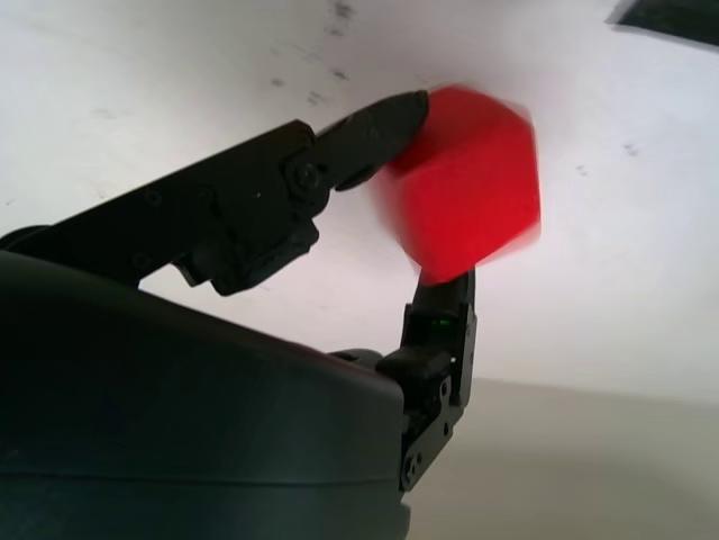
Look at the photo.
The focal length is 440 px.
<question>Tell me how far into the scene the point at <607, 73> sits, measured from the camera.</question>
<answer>~19 centimetres</answer>
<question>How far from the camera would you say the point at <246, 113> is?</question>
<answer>~22 centimetres</answer>
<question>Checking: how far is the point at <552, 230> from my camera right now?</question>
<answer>~30 centimetres</answer>
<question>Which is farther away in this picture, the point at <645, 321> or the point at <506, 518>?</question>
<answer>The point at <506, 518></answer>
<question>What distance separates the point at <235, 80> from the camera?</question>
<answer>~20 centimetres</answer>
